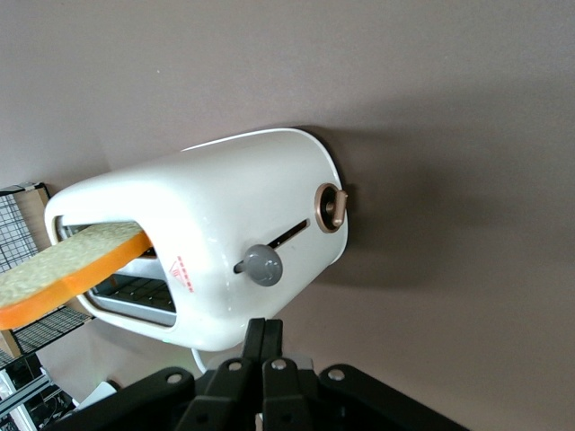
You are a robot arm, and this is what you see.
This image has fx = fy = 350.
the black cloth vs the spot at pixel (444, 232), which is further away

I don't see the black cloth anywhere in the frame.

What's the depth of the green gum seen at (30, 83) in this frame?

I can't find the green gum in this picture.

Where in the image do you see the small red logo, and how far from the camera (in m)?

(185, 273), 0.20 m

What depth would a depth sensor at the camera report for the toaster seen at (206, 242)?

The estimated depth of the toaster seen at (206, 242) from the camera is 0.19 m.

